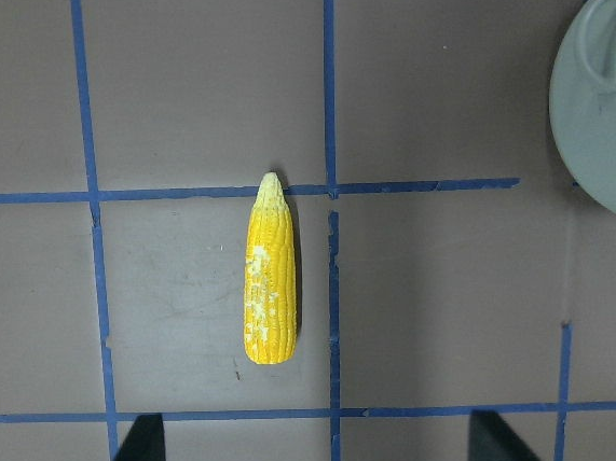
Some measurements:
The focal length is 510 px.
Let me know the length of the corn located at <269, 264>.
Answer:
181 millimetres
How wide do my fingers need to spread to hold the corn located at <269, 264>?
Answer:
47 millimetres
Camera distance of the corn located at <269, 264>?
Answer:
464 millimetres
